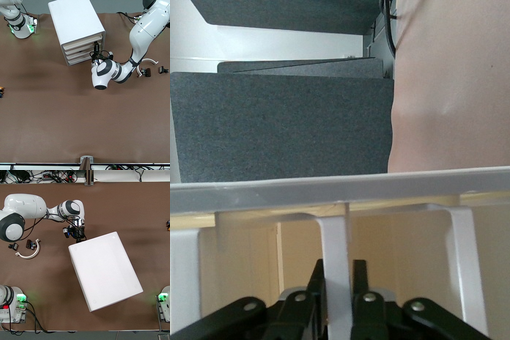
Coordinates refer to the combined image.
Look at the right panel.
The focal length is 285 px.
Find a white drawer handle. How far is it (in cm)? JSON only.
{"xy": [335, 246], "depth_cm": 14.3}
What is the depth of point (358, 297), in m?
0.119
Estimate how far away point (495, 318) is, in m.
0.221
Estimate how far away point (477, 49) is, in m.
0.286
